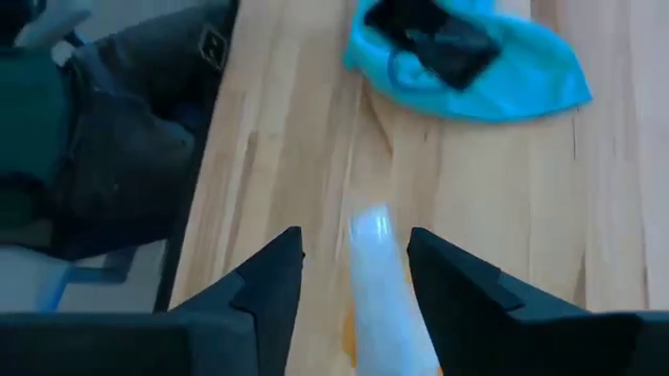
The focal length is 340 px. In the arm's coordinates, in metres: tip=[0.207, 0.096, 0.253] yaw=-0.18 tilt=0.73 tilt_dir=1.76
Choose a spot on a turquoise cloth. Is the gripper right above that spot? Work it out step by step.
Turquoise cloth: pixel (530, 85)
Where the gripper would land: (423, 280)
Gap right in the picture ≈ 0.127 m
Gap up in the picture ≈ 0.200 m
Picture right, in the arm's axes = (cos(yaw), sin(yaw)) = (cos(-0.18), sin(-0.18)) = (0.984, -0.179)
Picture up, in the arm's axes = (-sin(yaw), cos(yaw)) = (0.179, 0.984)
Move = gap right * picture right + gap up * picture up = 0.127 * (0.984, -0.179) + 0.200 * (0.179, 0.984) = (0.161, 0.174) m
New position = tip + move = (0.207, 0.096) + (0.161, 0.174) = (0.368, 0.270) m
Distance to move = sqrt(0.161^2 + 0.174^2) = 0.237 m
Lined up (within 0.02 m)? 0.237 >= 0.02, so no
